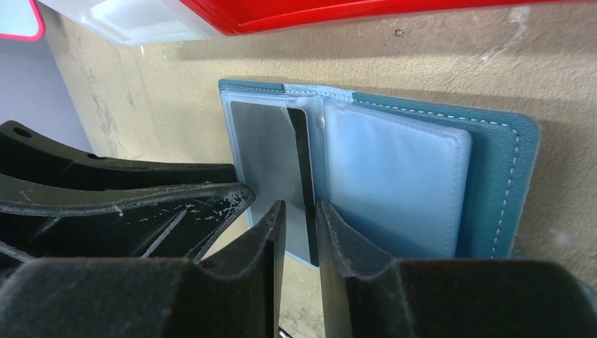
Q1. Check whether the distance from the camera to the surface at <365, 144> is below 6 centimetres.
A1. No

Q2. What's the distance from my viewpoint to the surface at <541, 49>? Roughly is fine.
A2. ~8 centimetres

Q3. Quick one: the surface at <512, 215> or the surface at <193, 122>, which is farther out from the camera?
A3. The surface at <193, 122>

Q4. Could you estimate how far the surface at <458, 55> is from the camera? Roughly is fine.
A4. ~9 centimetres

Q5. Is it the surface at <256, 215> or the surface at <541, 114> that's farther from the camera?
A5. The surface at <256, 215>

